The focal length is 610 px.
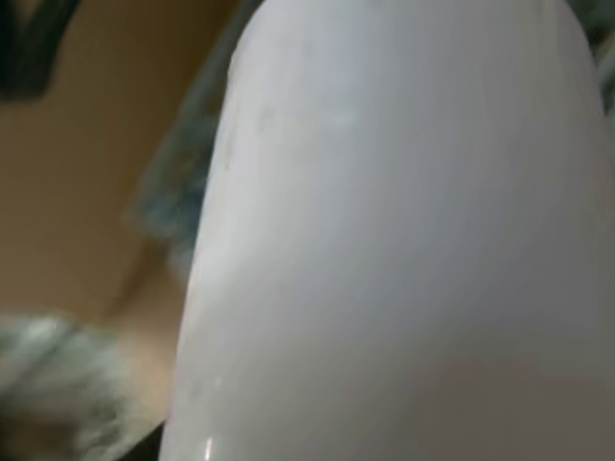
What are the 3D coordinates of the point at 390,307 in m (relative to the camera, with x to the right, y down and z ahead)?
(0.009, 0.008, 0.061)

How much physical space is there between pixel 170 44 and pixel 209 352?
0.698 meters

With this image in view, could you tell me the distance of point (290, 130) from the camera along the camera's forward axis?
76mm

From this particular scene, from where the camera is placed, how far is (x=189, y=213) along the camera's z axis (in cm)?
66.4

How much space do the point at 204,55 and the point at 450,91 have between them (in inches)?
27.64

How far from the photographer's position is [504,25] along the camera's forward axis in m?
0.078

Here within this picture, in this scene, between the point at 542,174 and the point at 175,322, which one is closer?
the point at 542,174

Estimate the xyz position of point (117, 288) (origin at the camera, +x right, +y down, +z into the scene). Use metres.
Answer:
(-0.236, 0.073, 0.832)

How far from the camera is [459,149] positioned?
68 mm

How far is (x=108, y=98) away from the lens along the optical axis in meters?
0.714

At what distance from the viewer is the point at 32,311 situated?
2.608 ft

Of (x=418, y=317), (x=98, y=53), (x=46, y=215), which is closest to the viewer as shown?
(x=418, y=317)

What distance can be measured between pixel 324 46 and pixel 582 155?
0.119ft

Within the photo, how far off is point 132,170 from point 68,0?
531 millimetres

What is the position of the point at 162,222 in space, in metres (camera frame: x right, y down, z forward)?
(-0.151, -0.009, 0.695)

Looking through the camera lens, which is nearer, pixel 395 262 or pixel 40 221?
pixel 395 262

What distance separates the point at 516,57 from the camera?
0.076 m

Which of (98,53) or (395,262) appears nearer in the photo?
(395,262)

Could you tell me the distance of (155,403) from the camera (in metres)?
0.741

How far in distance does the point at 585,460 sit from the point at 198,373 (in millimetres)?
42

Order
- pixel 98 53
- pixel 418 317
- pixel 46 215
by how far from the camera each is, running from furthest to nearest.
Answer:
1. pixel 46 215
2. pixel 98 53
3. pixel 418 317

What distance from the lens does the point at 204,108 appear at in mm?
699
